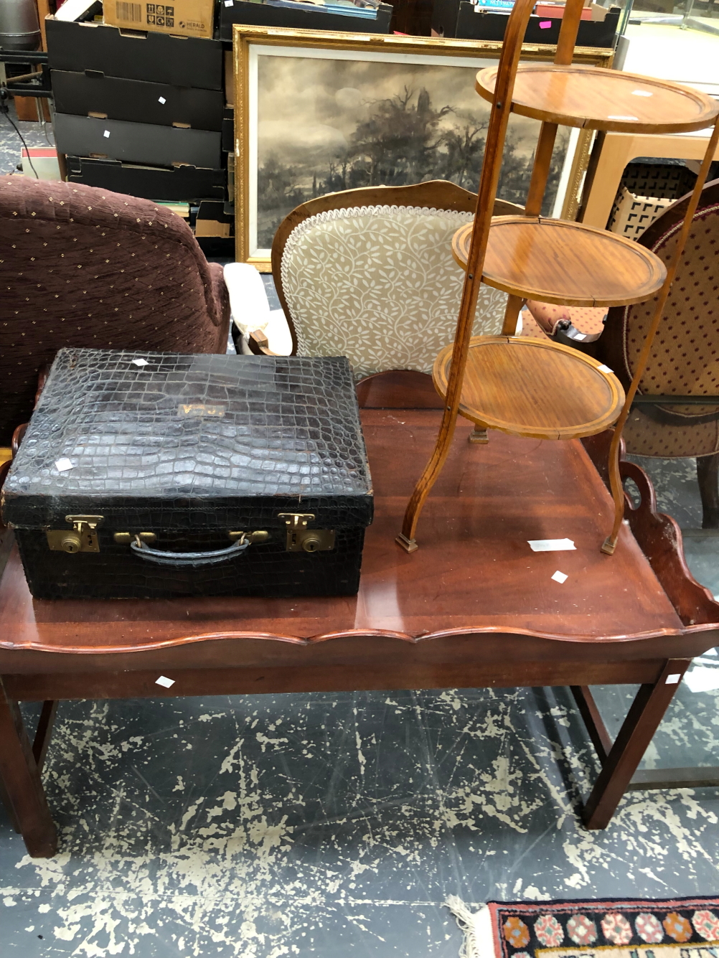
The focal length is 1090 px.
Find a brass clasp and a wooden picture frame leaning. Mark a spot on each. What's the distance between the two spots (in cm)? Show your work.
Brass clasp: pixel (76, 534), depth ≈ 151.2 cm
Wooden picture frame leaning: pixel (347, 102), depth ≈ 281.8 cm
Difference in the image plane ≈ 111.6 cm
Depth difference = 281.8 - 151.2 = 130.6 cm
Total distance = √(difference in the image plane² + depth difference²) = √(111.6² + 130.6²) = 171.8 cm
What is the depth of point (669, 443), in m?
2.06
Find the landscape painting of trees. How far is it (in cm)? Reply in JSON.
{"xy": [377, 131], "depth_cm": 288.5}
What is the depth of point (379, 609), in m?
1.59
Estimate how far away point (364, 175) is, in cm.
296.5
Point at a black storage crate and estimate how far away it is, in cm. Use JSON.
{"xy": [135, 54], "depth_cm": 271.6}
